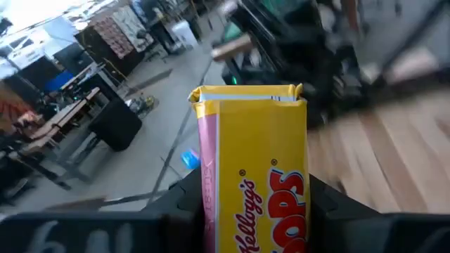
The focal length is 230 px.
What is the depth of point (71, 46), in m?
3.515
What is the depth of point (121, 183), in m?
2.624
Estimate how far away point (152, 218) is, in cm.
3.5
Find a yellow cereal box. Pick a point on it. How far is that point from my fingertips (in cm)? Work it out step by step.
Where the fingertips would meet: pixel (247, 167), depth ≈ 11.0 cm
Yellow cereal box: pixel (256, 176), depth ≈ 6.5 cm
Forward = object depth - fingertip depth = 6.5 - 11.0 = -4.5 cm
Right of the fingertips ≈ -0.1 cm
Down from the fingertips ≈ -0.5 cm
Total distance = √(forward² + right² + down²) = √((-4.5)² + (-0.1)² + (-0.5)²) = 4.5 cm
